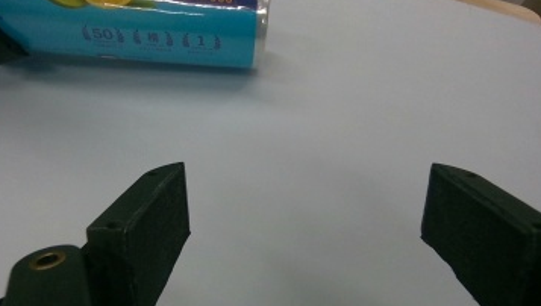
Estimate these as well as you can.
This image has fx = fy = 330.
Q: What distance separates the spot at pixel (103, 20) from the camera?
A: ~181 millimetres
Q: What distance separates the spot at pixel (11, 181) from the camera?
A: ~154 millimetres
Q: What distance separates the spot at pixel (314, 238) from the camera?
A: ~150 millimetres
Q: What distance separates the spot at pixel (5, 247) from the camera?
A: ~134 millimetres
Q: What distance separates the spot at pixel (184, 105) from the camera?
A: ~198 millimetres
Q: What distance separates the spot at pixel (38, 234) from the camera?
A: ~139 millimetres
